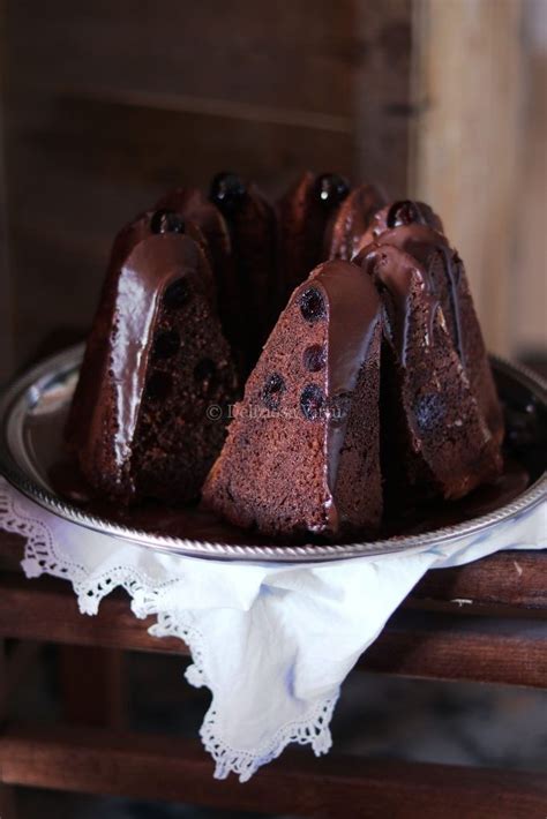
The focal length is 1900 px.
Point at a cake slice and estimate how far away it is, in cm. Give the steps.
Location: (152, 368)
Endpoints: (141, 497), (164, 211)
Size in pixels = sqrt((164 - 141)^2 + (497 - 211)^2) = 287 px
Actual size: about 13.4 cm
Depth = focal length * actual size / size in pixels = 1900 * 13.4 / 287 = 88.7 cm
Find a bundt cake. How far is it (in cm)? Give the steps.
Location: (313, 377)
Endpoints: (88, 346), (489, 374)
Size in pixels = sqrt((489 - 88)^2 + (374 - 346)^2) = 402 px
Actual size: about 18.6 cm
Depth = focal length * actual size / size in pixels = 1900 * 18.6 / 402 = 87.9 cm
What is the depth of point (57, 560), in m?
0.86
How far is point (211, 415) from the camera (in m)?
0.90
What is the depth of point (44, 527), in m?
0.87
